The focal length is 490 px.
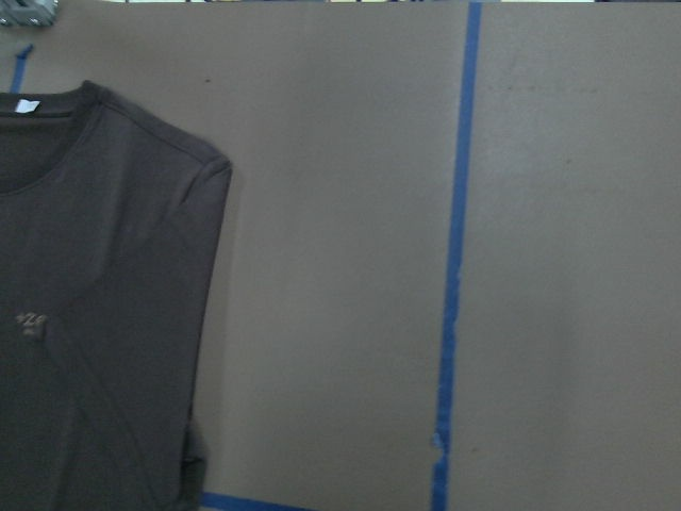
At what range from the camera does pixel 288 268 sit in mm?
370

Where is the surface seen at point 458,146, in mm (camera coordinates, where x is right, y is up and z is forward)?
(88, 82, 374)

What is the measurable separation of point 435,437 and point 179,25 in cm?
40.3

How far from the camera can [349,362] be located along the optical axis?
347 mm

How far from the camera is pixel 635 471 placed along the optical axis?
0.306 metres

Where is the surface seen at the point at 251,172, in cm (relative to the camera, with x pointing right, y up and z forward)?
(-7.2, 6.5, 39.4)

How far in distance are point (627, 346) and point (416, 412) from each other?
0.146m

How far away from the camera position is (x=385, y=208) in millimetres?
371

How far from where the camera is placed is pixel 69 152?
0.423m

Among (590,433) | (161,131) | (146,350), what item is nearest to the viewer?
(590,433)

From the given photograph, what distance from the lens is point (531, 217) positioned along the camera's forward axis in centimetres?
35.3

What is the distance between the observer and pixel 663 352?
0.320 metres

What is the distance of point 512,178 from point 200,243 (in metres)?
0.241

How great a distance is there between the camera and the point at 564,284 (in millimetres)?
339

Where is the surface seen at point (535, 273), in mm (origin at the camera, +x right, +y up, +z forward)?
(135, -13, 343)

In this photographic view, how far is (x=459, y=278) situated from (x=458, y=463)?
0.123m

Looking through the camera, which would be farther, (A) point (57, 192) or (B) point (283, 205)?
(A) point (57, 192)

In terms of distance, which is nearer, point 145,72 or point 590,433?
point 590,433

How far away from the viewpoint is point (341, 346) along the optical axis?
0.350 metres

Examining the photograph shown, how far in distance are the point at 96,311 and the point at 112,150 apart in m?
0.136

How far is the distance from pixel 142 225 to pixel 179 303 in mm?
75

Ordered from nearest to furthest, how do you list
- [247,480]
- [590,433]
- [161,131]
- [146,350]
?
[590,433] → [247,480] → [146,350] → [161,131]

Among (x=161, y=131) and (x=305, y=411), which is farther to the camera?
(x=161, y=131)
